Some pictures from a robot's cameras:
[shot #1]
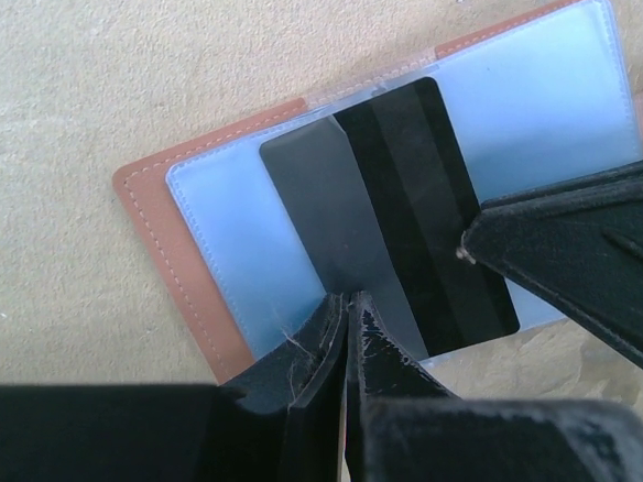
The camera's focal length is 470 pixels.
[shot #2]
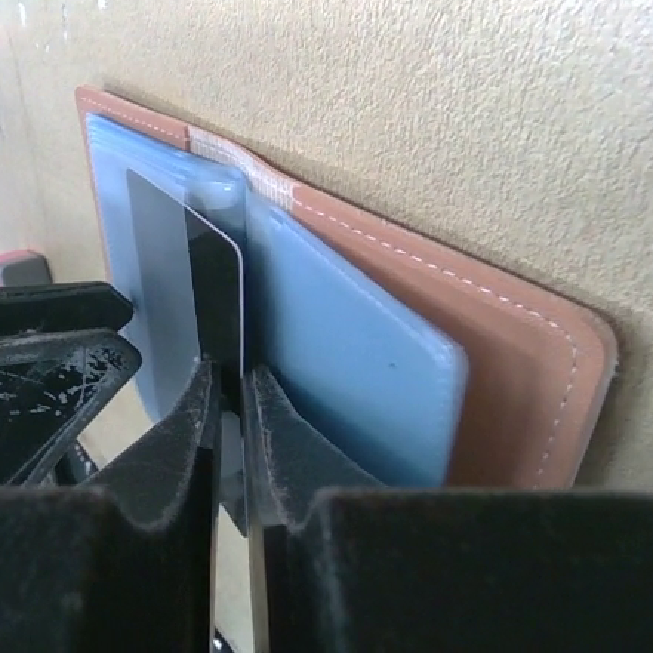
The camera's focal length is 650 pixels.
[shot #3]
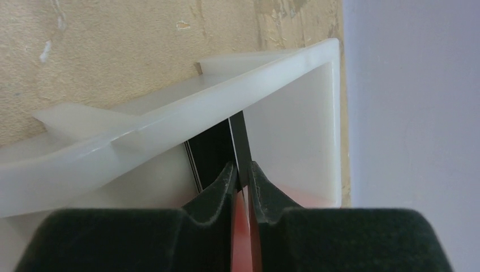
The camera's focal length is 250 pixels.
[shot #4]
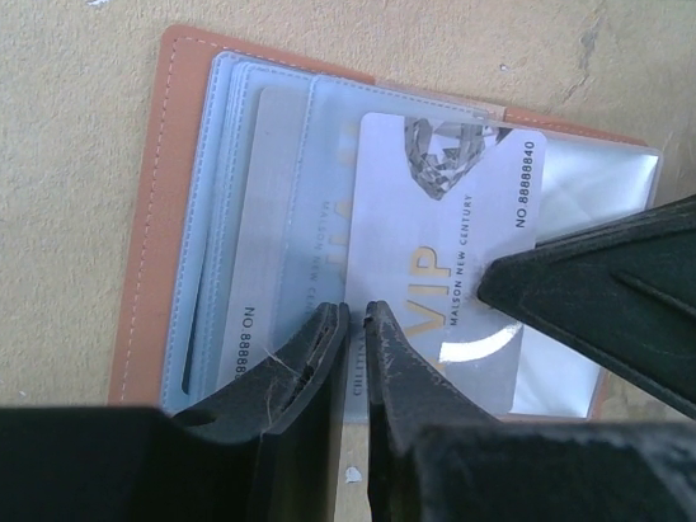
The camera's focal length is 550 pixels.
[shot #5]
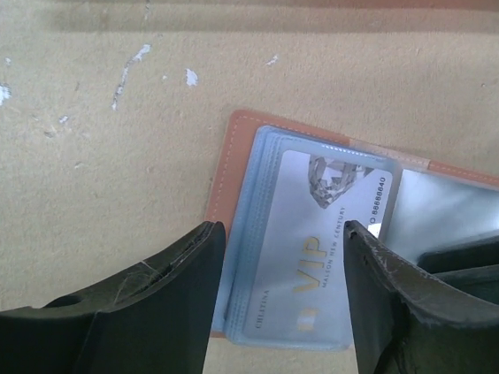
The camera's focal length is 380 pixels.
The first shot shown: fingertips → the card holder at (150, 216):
6.3 cm
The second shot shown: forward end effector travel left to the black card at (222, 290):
0.8 cm
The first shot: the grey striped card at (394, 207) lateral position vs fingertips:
right 1.4 cm
